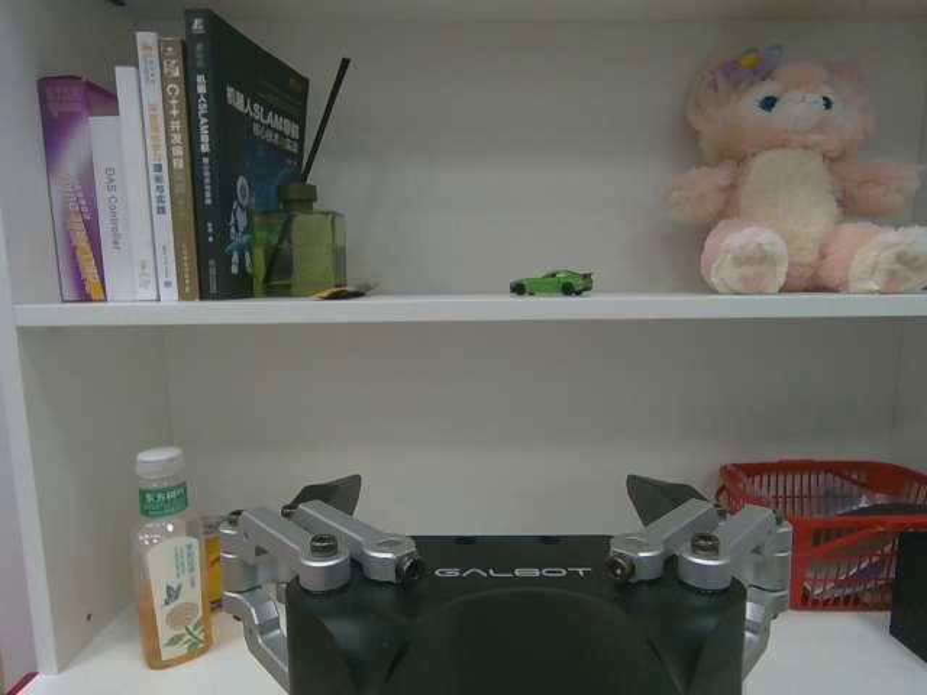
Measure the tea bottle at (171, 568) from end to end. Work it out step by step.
Real span ~ 20.8 cm
Edge pixels: (163, 447), (179, 664)
Span in pixels = sqrt((179 - 163)**2 + (664 - 447)**2) = 218 px
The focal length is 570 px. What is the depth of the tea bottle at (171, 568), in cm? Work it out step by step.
Distance = focal length * real span / span in pixels = 570 * 20.8 / 218 = 54.4 cm
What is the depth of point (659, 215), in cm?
71.2
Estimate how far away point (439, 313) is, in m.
0.487
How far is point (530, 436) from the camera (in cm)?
74.8
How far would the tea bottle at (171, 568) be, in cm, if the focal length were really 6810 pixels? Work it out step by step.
Distance = focal length * real span / span in pixels = 6810 * 20.8 / 218 = 649.8 cm
